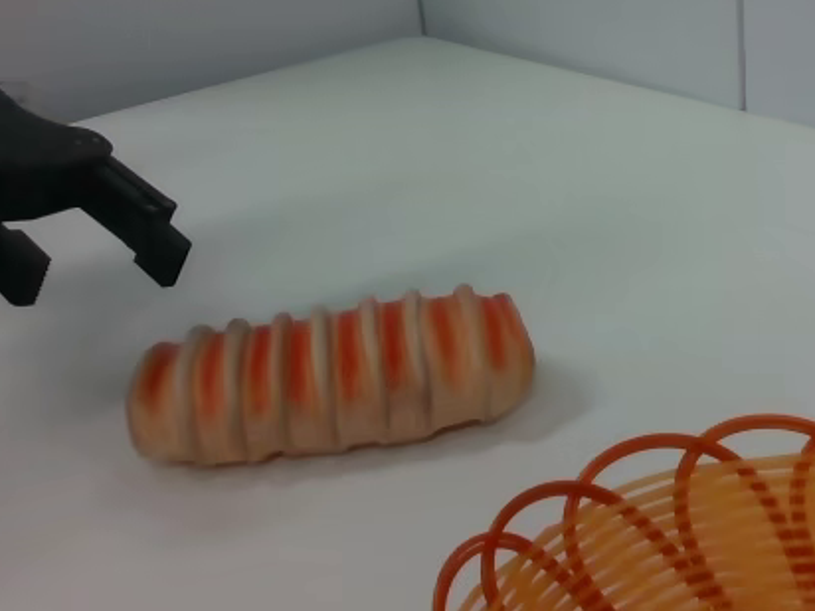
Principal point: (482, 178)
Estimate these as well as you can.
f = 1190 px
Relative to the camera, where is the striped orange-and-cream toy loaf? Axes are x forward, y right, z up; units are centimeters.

41.7, -3.0, -6.8

